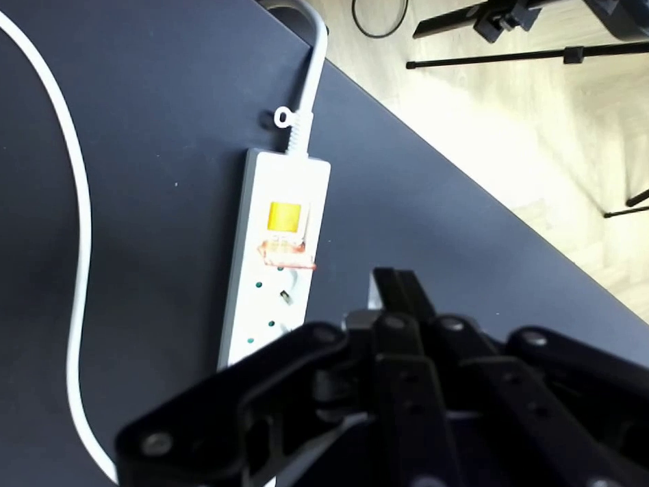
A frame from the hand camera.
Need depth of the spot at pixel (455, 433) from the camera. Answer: 9.2 cm
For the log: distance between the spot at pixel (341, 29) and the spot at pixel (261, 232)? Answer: 99.3 cm
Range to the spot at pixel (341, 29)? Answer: 119.0 cm
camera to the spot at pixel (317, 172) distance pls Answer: 32.7 cm
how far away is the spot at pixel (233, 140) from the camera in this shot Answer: 34.2 cm
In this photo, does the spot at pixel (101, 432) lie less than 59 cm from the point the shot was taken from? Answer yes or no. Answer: yes
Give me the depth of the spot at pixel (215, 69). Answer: 32.7 cm
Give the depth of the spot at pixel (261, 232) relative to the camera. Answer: 33.3 cm
